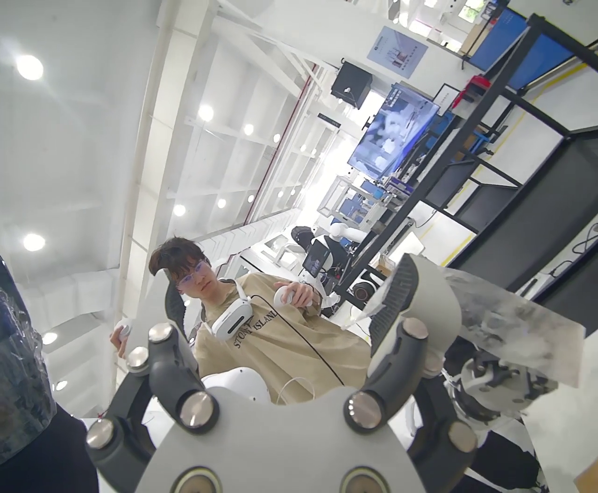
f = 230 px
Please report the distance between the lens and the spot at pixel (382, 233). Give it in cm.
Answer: 59.1 cm
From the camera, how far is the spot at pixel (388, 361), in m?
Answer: 0.068 m
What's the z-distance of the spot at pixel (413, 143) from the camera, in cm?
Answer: 244.6 cm
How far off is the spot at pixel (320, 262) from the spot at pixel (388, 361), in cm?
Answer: 135.7 cm
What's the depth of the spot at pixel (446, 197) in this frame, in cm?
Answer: 126.0 cm
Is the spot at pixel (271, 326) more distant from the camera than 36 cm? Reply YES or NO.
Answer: YES
